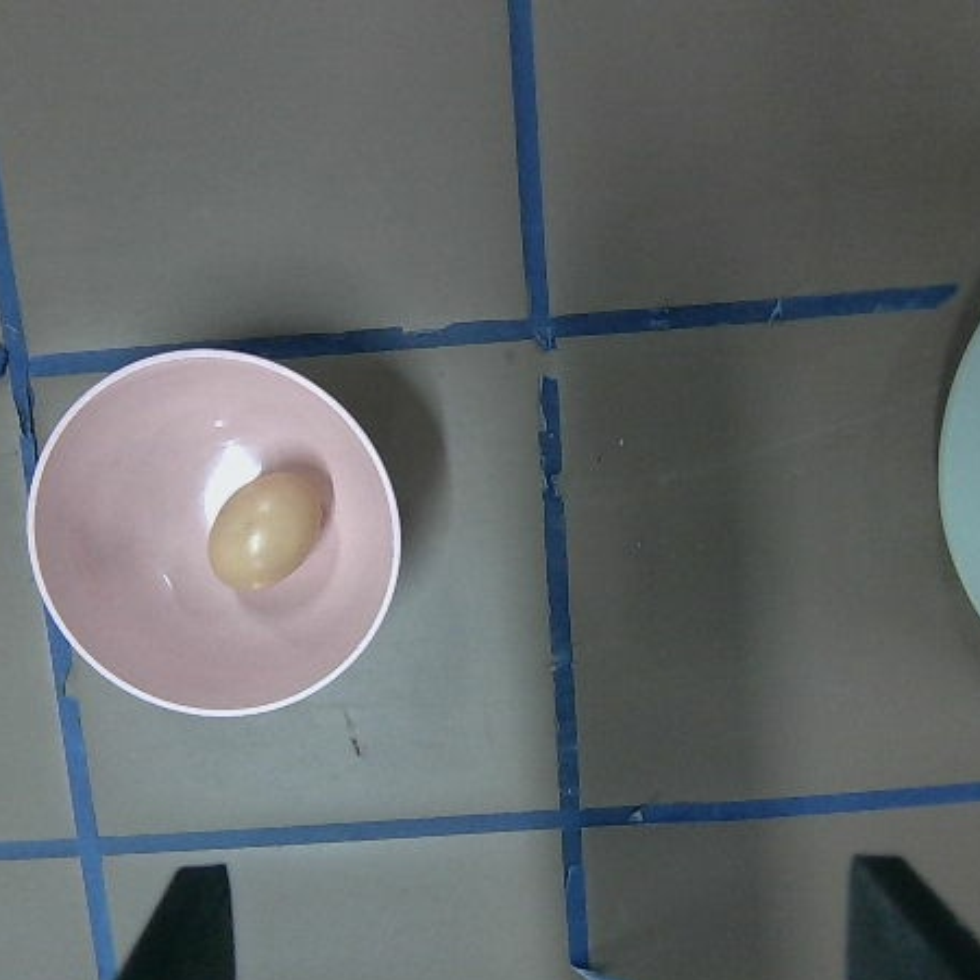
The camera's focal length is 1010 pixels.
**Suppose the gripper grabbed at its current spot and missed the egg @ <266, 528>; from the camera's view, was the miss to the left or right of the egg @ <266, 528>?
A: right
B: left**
A

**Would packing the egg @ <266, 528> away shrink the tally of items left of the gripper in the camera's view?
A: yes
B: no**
A

